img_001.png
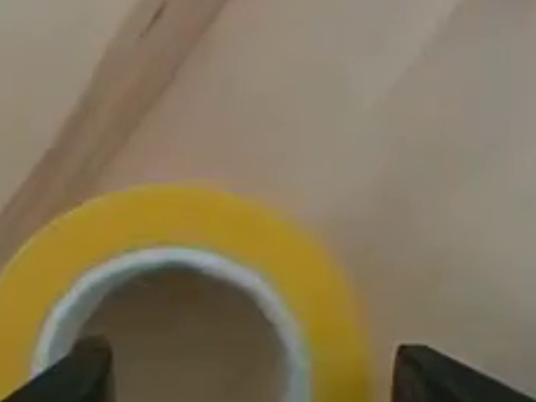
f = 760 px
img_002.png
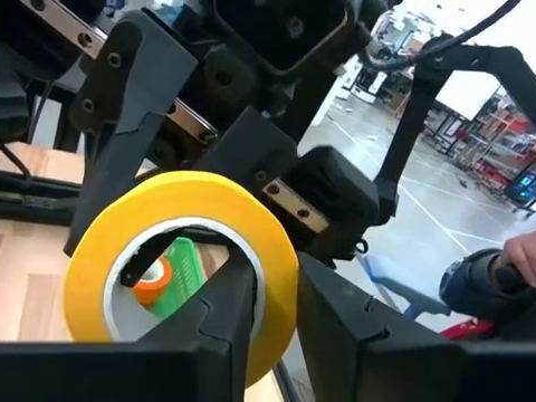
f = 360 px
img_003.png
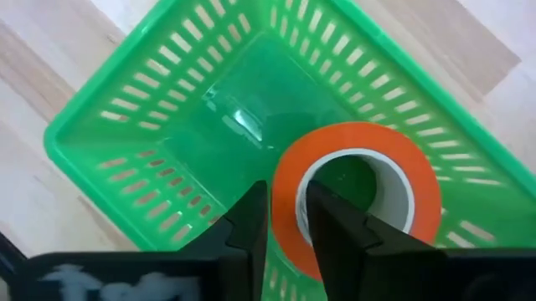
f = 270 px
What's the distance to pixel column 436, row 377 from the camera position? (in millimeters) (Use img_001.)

~94 mm

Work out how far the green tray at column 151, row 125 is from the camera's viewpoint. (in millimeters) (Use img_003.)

~148 mm

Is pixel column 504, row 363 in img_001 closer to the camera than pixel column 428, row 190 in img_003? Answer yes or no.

no

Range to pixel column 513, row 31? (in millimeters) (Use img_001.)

~173 mm

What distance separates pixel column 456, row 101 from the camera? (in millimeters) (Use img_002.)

~4613 mm

